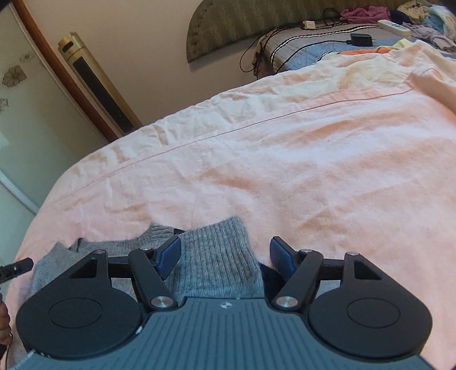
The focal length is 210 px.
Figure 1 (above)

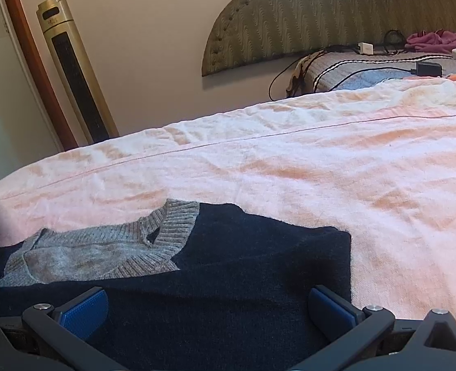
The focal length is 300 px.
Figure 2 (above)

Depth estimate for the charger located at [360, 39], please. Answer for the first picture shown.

39.8 cm

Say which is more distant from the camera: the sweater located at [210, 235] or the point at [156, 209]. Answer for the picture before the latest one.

The point at [156, 209]

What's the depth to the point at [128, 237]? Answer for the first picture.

22.7 cm

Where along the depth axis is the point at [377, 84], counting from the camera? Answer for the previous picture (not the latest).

20.9 cm

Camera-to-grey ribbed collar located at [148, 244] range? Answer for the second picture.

21.9 cm

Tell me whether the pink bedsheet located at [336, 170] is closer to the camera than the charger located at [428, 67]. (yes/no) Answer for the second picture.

Yes

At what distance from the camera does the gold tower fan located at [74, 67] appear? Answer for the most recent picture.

98.1 cm

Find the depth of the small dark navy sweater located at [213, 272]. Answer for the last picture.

15.6 cm

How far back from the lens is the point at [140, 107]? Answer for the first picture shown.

113.1 cm

